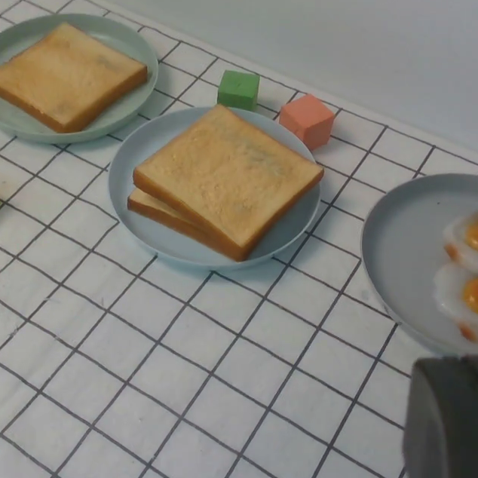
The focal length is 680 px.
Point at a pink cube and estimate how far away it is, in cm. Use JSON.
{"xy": [306, 119], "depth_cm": 63.3}
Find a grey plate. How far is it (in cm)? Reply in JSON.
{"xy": [409, 217], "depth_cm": 60.0}
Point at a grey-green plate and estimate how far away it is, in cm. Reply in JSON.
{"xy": [17, 38], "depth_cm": 75.0}
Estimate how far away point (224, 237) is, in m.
0.536
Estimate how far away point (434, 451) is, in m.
0.088
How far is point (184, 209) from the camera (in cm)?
55.7
